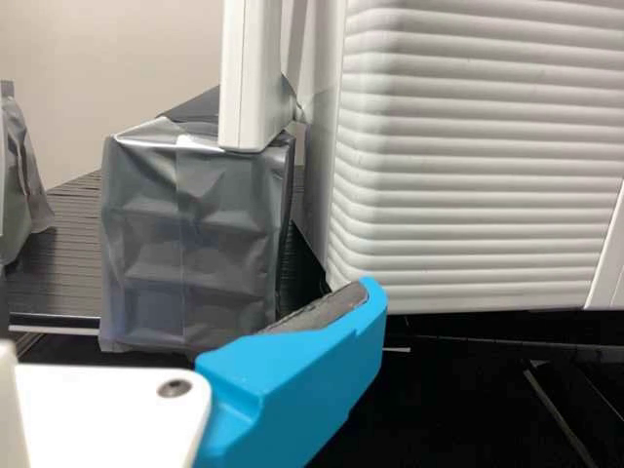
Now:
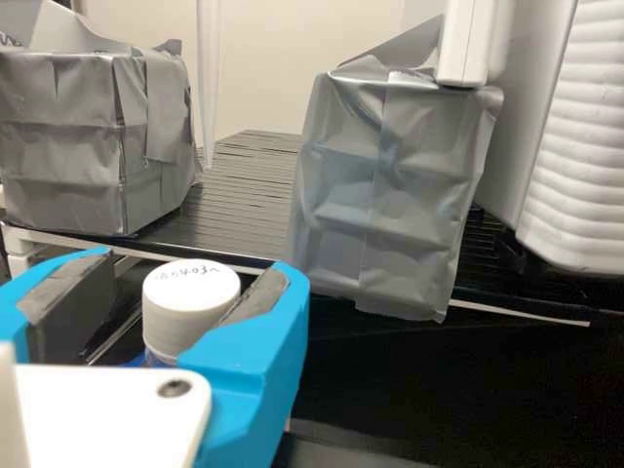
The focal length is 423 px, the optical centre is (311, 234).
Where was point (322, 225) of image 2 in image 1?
[136, 286]
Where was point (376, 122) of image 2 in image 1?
[171, 184]
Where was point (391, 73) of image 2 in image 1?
[180, 136]
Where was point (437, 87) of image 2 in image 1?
[223, 150]
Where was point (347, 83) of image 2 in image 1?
[135, 146]
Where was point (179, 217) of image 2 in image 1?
[15, 276]
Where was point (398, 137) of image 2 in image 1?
[194, 198]
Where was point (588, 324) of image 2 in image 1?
[409, 349]
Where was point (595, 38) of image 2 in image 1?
[351, 107]
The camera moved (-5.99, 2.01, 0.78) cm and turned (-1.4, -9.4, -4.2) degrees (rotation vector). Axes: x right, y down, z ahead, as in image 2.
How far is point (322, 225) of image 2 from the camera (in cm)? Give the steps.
Match in image 1: (136, 286)
Lens distortion: small
Without the rotation = (136, 286) rotated by (1.4, 9.4, 4.2) degrees = (210, 263)
Disparity in x = 210 - 322 = -112 px
Pixels from centre = 210 - 311 = -101 px
Depth = (focal length · move right - pixels from centre · move ahead) / disparity = (423 · (-5.99) - (-101) · 0.78) / (-112) = (-2533.77 - (-78.78)) / (-112) = -2454.99 / (-112) = 21.9 cm
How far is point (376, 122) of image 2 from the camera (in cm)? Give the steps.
Match in image 1: (171, 184)
Lens distortion: small
Without the rotation = (171, 184) rotated by (1.4, 9.4, 4.2) degrees = (248, 168)
Disparity in x = 248 - 376 = -128 px
Pixels from centre = 248 - 311 = -63 px
Depth = (focal length · move right - pixels from centre · move ahead) / disparity = (423 · (-5.99) - (-63) · 0.78) / (-128) = (-2533.77 - (-49.14)) / (-128) = -2484.63 / (-128) = 19.4 cm
